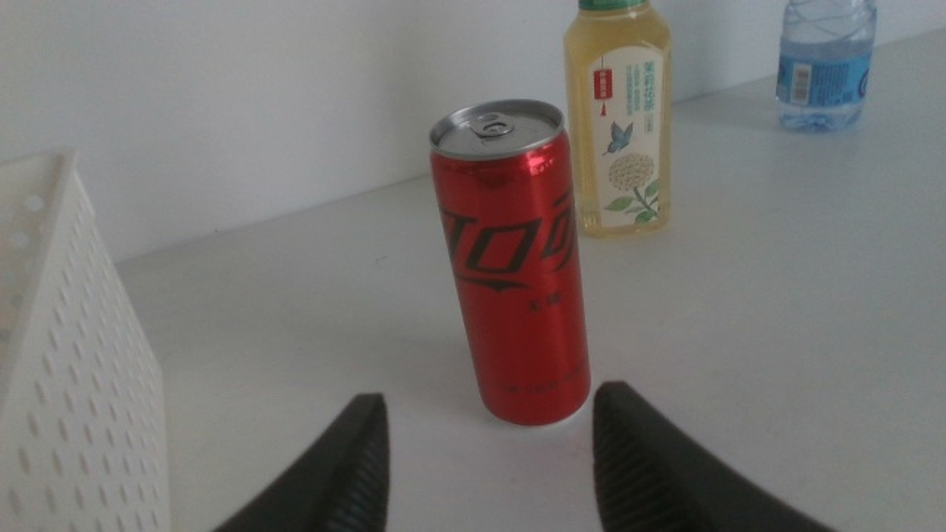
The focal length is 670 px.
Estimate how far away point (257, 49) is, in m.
0.503
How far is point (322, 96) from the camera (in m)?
0.536
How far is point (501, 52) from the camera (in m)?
0.561
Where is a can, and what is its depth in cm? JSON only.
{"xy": [512, 265], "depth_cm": 25.5}
